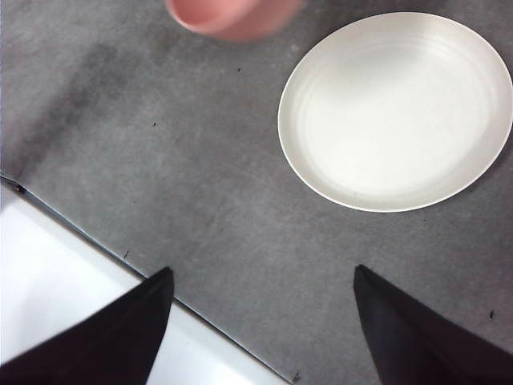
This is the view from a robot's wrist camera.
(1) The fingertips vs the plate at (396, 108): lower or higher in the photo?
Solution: lower
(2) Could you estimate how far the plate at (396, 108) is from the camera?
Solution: 35.3 centimetres
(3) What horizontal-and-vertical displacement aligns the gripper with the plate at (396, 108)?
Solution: 12.9 centimetres right / 2.0 centimetres up
